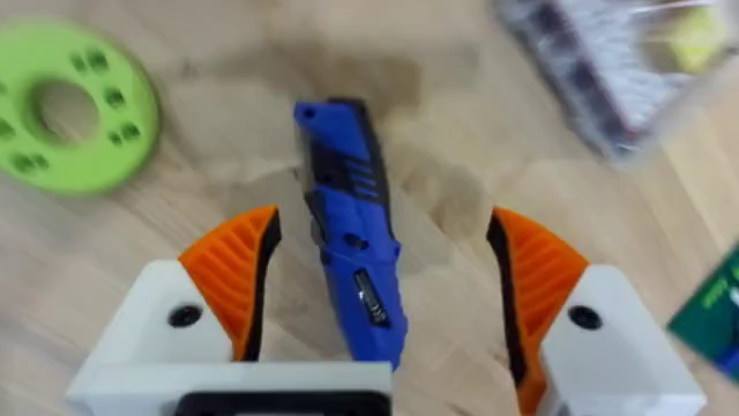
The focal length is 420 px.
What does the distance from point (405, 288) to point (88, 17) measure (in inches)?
10.58

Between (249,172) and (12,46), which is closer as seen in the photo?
(12,46)

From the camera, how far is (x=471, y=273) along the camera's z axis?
34.8cm

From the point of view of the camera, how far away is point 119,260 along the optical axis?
275 mm

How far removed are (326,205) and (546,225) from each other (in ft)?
0.641

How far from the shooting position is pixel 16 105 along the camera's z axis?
0.219 m

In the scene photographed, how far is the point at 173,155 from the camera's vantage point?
26.1cm

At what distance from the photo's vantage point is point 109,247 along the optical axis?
27.1cm

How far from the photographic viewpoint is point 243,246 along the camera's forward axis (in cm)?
15.5

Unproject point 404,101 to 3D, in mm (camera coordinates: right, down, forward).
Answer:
(20, -68, 285)

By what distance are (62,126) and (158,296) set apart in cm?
17.3

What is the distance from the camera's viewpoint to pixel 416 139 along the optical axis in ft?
0.974

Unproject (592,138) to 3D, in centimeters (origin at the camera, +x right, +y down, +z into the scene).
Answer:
(15.7, -4.6, 30.4)

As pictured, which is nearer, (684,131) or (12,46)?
(12,46)

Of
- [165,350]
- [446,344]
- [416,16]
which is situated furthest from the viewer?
[446,344]

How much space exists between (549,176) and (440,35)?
5.64 inches

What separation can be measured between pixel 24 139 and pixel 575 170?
36.6cm

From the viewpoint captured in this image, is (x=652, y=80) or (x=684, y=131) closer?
(x=652, y=80)

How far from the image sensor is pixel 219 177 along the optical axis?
0.895 ft

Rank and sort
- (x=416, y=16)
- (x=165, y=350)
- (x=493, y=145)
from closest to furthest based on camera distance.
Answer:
(x=165, y=350) → (x=416, y=16) → (x=493, y=145)

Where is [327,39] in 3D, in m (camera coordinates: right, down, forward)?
(-0.029, -0.100, 0.259)

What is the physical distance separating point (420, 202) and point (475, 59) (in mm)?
107

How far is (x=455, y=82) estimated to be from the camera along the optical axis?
0.948 ft
